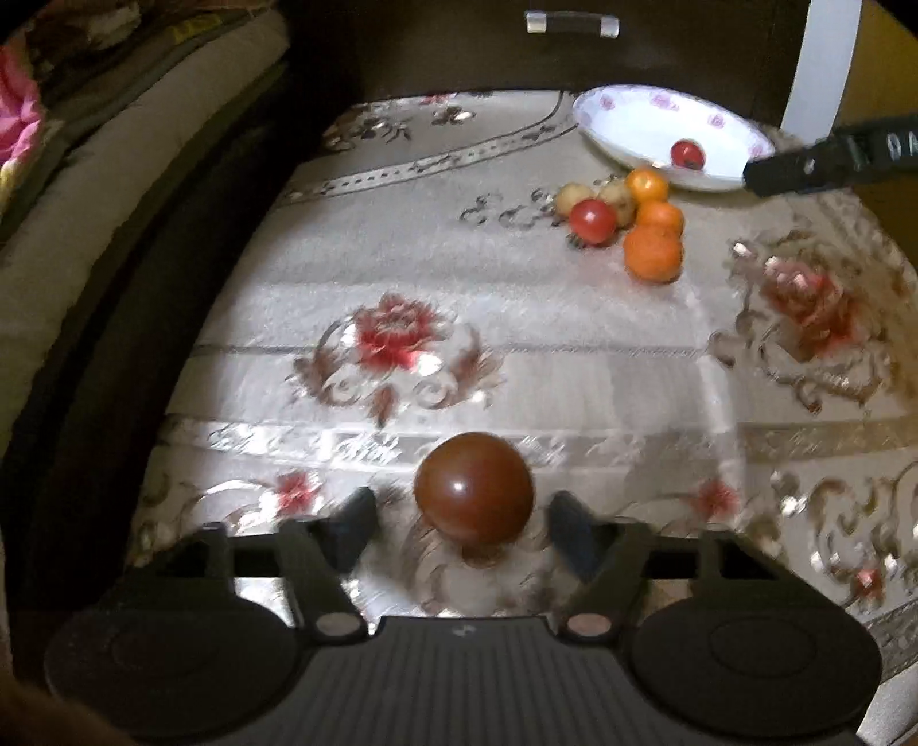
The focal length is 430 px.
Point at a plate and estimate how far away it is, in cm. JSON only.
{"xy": [636, 123], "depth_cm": 31.5}
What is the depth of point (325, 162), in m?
0.329
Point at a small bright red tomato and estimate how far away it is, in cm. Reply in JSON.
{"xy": [594, 221], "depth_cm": 22.8}
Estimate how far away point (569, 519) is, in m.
0.111
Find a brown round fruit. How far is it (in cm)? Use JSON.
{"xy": [473, 485], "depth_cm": 12.6}
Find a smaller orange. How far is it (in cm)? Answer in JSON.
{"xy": [648, 185], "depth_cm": 23.5}
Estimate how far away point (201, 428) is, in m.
0.193
